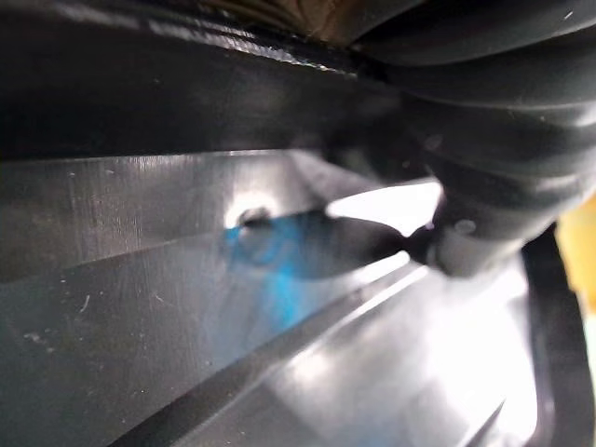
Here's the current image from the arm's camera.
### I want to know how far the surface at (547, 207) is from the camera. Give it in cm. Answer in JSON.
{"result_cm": 7.2}

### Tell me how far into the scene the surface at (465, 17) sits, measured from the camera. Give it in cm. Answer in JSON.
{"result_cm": 7.0}

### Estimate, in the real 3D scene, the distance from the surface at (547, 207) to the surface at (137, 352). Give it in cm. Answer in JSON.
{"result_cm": 11.8}

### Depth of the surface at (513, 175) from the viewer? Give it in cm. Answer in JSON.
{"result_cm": 8.0}

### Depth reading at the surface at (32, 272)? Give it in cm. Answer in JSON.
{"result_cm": 6.8}

